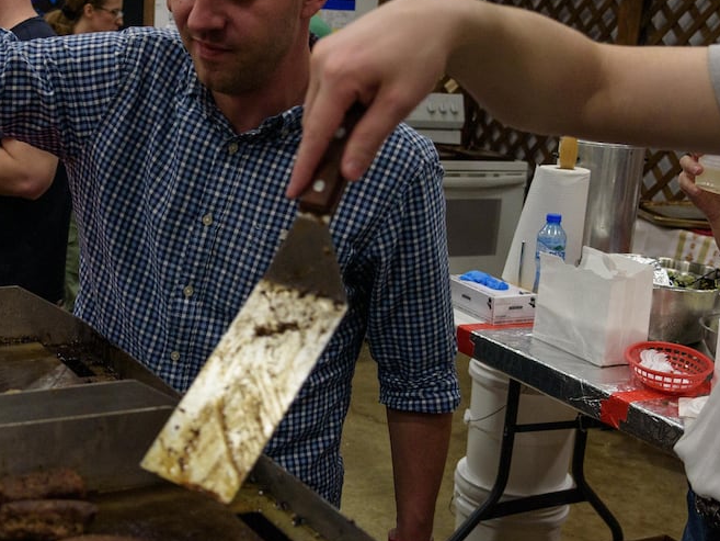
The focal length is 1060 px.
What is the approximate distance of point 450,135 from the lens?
599 cm

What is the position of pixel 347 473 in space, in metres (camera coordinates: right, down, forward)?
(-0.05, 0.82, 4.27)

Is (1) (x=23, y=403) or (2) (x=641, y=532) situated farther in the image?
(2) (x=641, y=532)

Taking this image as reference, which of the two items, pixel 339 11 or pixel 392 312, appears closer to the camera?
pixel 392 312

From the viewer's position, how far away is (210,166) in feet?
5.82

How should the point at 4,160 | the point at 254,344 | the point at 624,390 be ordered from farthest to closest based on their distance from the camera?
the point at 4,160 > the point at 624,390 > the point at 254,344

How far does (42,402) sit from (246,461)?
1.24 feet

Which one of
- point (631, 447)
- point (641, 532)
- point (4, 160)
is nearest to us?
point (4, 160)

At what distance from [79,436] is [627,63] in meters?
0.74

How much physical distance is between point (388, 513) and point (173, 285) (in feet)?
7.55

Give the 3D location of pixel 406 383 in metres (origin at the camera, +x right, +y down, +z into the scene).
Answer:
(0.08, 0.20, 1.90)

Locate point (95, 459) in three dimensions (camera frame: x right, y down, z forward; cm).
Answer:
(-31, 22, 122)

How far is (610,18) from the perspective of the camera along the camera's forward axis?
19.3 ft

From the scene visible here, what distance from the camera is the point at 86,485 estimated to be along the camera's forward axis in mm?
1199

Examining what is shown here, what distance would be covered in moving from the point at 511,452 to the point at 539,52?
193 centimetres

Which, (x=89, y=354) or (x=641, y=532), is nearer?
(x=89, y=354)

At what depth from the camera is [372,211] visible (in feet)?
5.67

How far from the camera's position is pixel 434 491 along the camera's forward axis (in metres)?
1.97

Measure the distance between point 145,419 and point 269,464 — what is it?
156mm

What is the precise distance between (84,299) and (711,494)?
1173 millimetres

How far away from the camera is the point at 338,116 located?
1.04m

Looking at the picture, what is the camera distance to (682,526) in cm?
418

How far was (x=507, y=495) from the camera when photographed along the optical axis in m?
3.16
